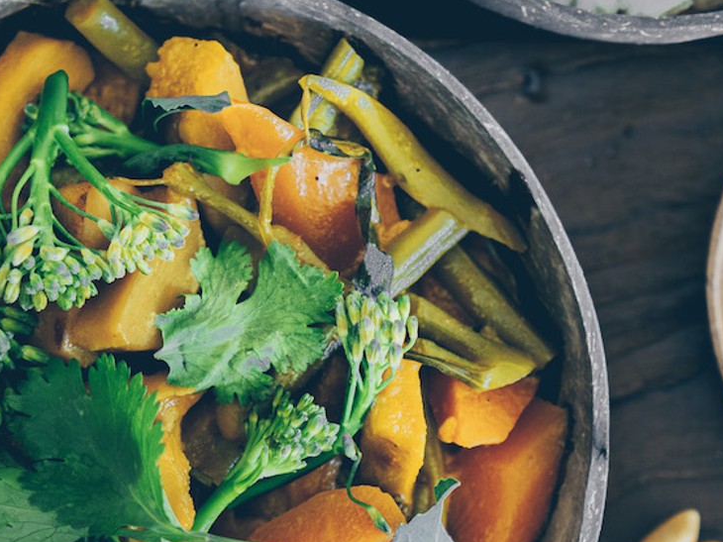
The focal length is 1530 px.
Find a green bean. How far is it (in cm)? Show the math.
Location: (414, 162)
Edge pixels: (308, 75), (523, 248)
Apparent span = sqrt((523 - 308)**2 + (248 - 75)**2) = 276 px
Physical span ~ 3.9 cm
Depth = focal length * physical span / apparent span = 1530 * 3.9 / 276 = 21.6 cm
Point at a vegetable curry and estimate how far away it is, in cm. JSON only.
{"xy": [160, 400], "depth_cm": 20.3}
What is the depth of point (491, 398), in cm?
22.0
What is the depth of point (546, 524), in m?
0.225
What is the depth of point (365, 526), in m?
0.207
